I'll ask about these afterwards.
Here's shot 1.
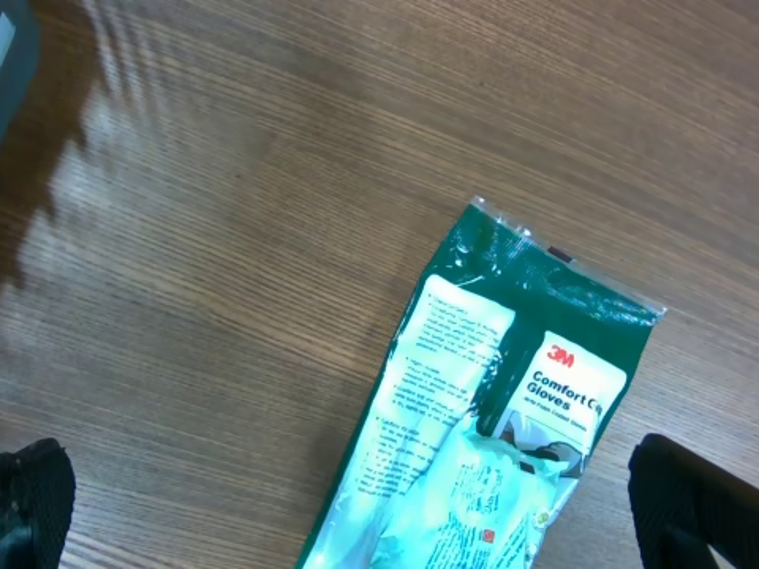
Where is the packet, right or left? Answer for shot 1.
right
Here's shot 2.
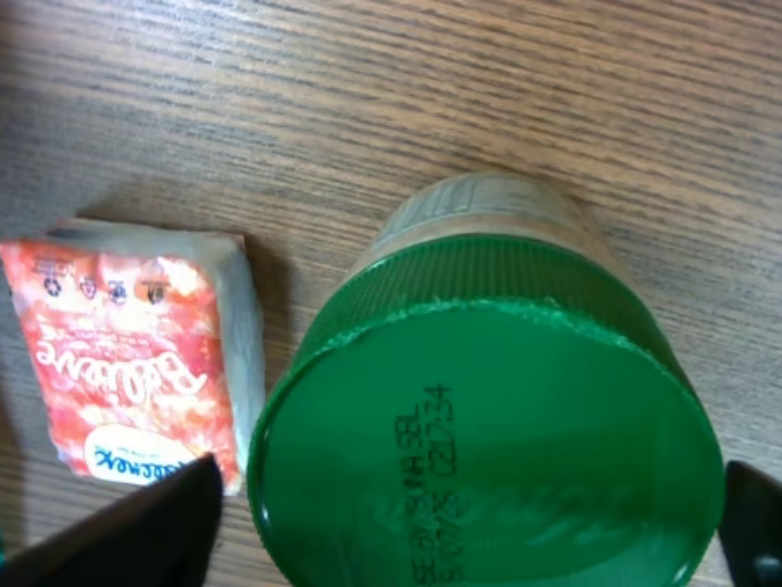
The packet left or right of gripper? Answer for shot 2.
left
